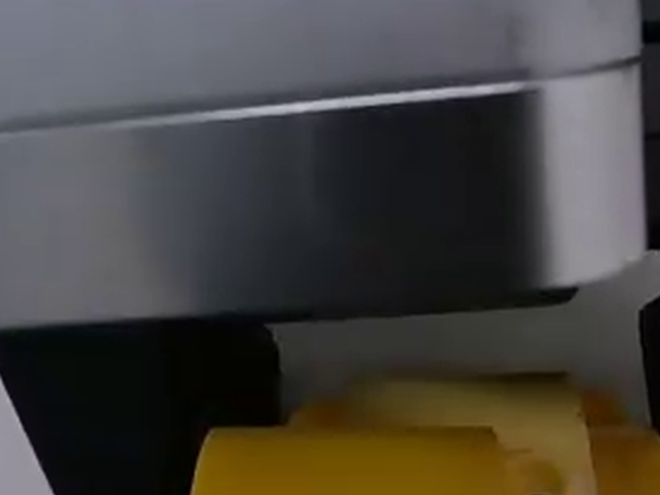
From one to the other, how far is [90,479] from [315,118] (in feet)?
0.23

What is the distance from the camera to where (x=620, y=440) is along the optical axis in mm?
116

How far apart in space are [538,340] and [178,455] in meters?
0.09

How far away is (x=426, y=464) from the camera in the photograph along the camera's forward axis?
9.5 cm

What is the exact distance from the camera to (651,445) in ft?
0.38

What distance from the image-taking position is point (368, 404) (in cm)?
11.6

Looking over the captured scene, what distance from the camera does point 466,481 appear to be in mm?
93

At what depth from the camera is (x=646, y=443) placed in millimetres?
116

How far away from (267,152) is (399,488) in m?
0.05

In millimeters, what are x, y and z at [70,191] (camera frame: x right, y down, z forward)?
(-16, -4, 59)

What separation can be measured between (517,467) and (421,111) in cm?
6.3

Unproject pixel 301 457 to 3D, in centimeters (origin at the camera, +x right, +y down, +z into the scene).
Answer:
(-0.3, 2.1, 9.7)

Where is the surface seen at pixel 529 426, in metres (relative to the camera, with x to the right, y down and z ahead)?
(0.024, 0.021, 0.112)

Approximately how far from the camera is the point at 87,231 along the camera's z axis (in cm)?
6.0

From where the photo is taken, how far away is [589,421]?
0.12 m

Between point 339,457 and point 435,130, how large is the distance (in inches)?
1.95

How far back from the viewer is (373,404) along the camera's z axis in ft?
0.38
